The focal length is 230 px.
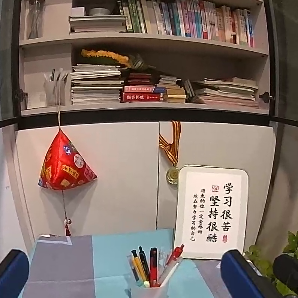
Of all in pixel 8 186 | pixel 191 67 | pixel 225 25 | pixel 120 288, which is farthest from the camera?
pixel 191 67

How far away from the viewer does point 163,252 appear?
56.9cm

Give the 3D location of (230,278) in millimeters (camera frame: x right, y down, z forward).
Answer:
(41, 60, 93)

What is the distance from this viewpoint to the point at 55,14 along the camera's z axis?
29.27 inches

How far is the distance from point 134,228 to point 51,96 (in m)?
0.61

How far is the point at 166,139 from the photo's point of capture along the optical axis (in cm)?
83.3

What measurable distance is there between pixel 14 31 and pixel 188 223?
860 mm

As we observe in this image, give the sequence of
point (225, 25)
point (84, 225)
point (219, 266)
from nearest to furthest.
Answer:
point (219, 266), point (84, 225), point (225, 25)

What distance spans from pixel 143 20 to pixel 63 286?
0.98 m

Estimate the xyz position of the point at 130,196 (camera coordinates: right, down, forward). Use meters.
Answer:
(-0.069, 0.178, 0.853)

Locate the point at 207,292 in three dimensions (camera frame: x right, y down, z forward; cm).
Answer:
(13.6, 30.7, 42.3)

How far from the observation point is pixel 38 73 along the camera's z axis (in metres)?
0.78

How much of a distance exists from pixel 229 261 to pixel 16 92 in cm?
83.5

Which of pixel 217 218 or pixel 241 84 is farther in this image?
pixel 241 84

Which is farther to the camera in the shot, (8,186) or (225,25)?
(225,25)

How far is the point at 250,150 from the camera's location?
35.66 inches

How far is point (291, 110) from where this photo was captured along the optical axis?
0.81 meters

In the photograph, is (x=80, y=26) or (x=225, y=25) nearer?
(x=80, y=26)

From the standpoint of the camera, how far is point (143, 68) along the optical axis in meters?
0.92

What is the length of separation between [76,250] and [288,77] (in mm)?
1008

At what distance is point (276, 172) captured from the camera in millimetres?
991

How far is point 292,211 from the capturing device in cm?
86.6

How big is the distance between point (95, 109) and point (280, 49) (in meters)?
0.82
